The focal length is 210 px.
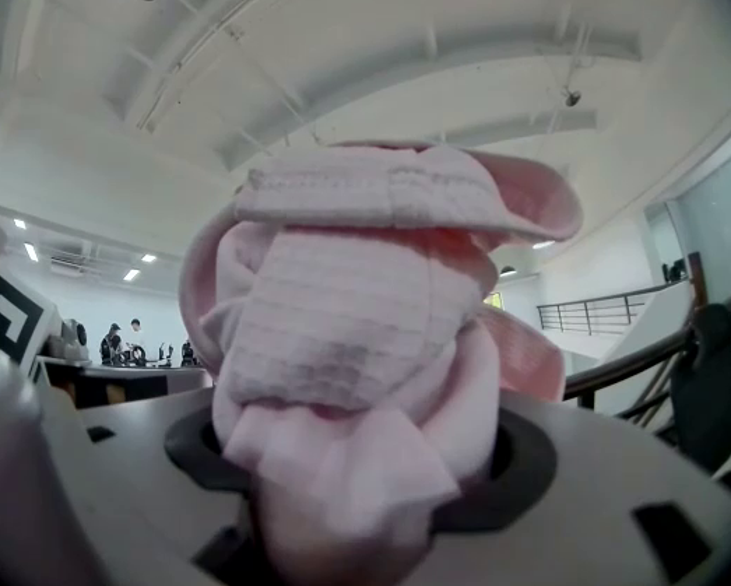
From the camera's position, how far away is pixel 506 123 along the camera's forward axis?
2210 mm

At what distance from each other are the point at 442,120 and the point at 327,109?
1588 mm

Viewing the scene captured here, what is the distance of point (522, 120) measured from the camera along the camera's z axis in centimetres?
212.1

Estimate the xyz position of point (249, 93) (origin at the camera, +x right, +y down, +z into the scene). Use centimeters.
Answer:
(-115.4, -197.1, 138.0)

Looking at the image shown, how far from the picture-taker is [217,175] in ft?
6.99

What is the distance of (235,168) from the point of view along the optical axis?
2182mm

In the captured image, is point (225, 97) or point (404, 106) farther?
point (404, 106)

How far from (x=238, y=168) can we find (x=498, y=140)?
12.328 feet

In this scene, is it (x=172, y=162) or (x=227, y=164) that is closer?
(x=172, y=162)

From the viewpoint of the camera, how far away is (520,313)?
5.76m

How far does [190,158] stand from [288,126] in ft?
4.29

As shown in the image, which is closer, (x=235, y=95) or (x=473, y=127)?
(x=235, y=95)

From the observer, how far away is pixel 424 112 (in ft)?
6.85

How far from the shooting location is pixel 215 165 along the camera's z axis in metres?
2.08

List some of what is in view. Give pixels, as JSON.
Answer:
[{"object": "pink garment", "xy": [362, 330]}]

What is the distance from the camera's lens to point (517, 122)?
7.072 feet

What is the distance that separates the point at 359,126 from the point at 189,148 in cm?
220.1

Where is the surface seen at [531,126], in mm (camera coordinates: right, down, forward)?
(2584, -2434, 2145)
